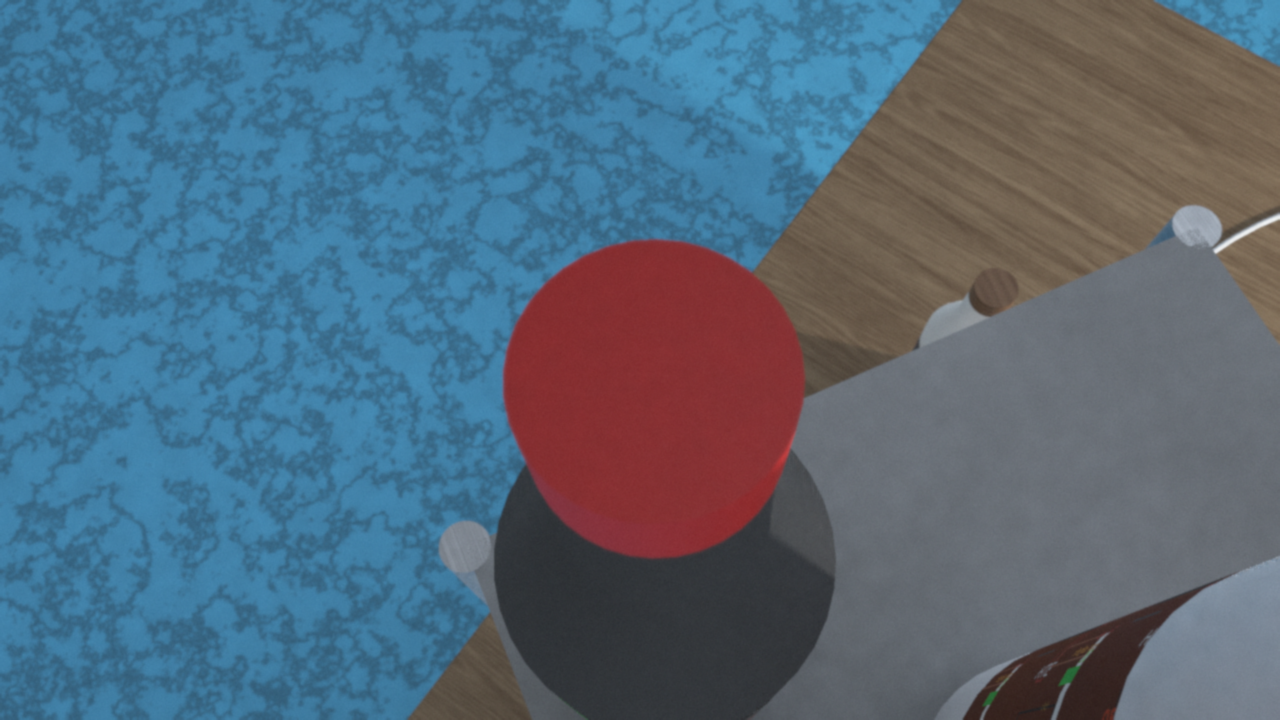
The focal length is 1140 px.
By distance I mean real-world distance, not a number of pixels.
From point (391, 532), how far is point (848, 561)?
5.368 ft

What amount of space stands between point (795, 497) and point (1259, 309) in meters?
0.996

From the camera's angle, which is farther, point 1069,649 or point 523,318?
point 1069,649

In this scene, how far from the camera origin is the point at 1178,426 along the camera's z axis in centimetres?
34.8

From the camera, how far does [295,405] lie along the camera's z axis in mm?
1970

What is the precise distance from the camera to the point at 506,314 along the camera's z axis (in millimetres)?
2018

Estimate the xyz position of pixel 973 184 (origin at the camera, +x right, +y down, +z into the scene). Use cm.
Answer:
(31.3, -16.5, 107.3)

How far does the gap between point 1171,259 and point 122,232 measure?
81.62 inches

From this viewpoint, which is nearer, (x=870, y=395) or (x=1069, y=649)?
(x=1069, y=649)

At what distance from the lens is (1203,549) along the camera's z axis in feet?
1.098

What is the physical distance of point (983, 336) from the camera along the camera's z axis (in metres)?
0.360

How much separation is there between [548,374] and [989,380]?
0.880 feet

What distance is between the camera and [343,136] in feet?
7.077

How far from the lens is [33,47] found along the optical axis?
2.251m

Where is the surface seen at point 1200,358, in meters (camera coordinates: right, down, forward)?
(0.174, 0.000, 0.355)

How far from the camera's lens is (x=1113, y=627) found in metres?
0.215

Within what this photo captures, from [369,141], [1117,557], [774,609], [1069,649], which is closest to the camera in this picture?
[774,609]
